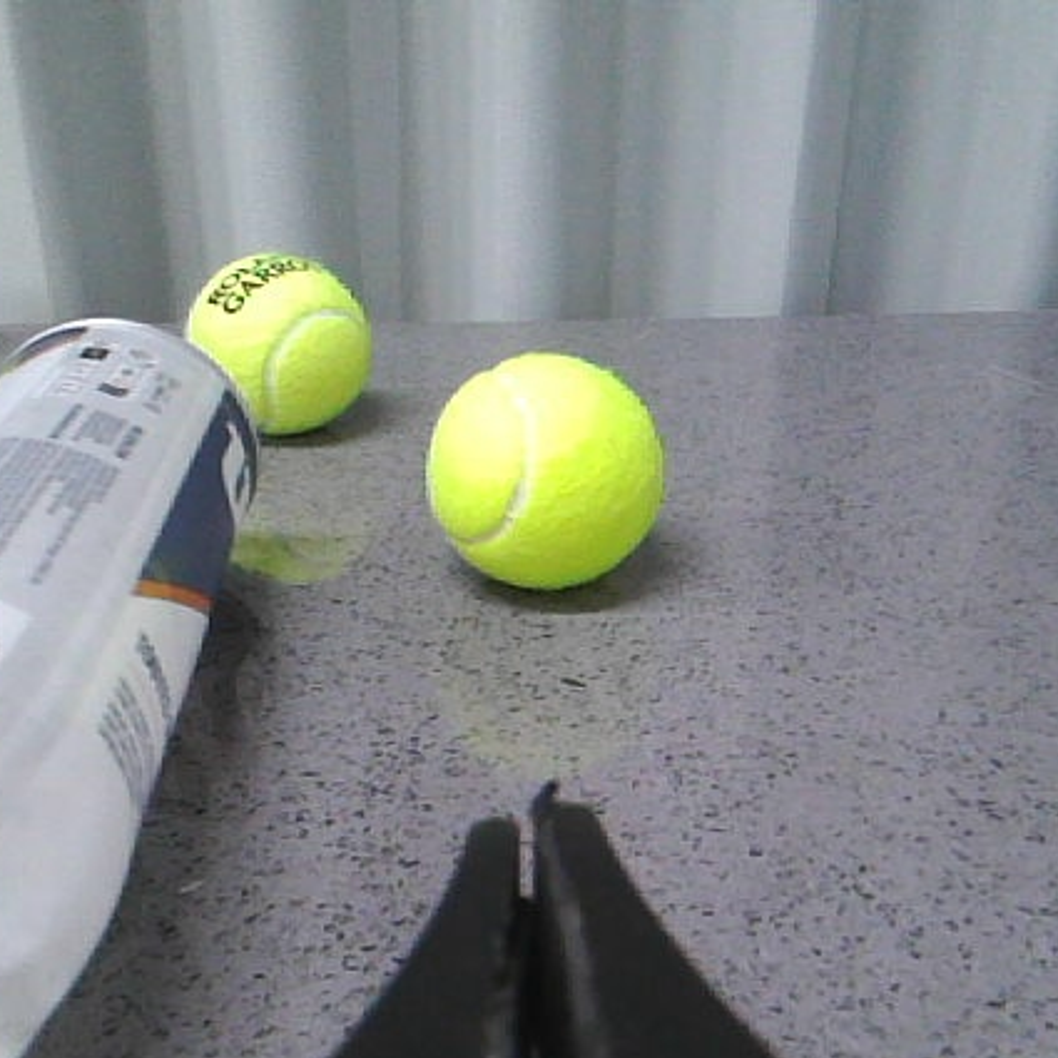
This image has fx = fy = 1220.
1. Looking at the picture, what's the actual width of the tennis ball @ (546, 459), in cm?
Approximately 6 cm
